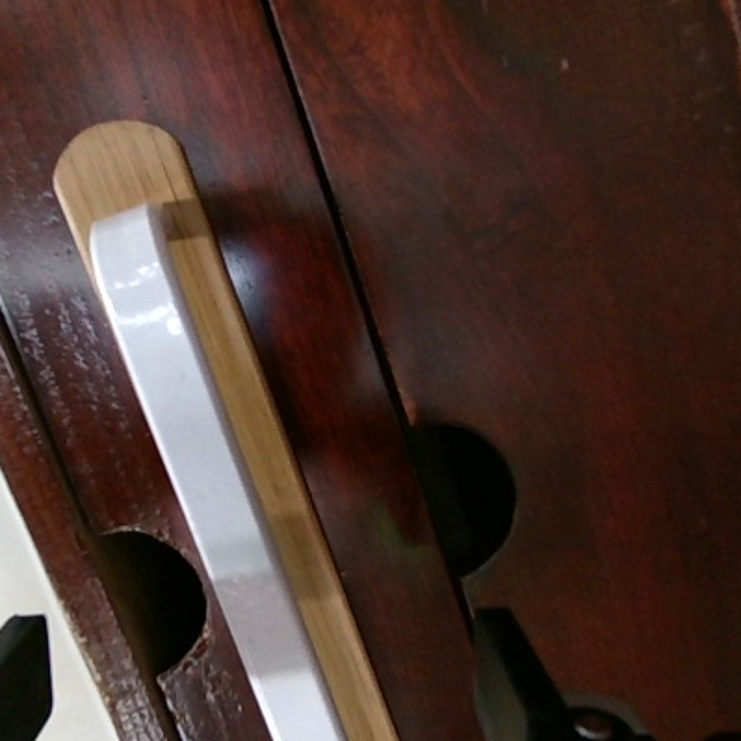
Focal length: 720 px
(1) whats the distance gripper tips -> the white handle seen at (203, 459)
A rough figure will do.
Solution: Approximately 4 centimeters.
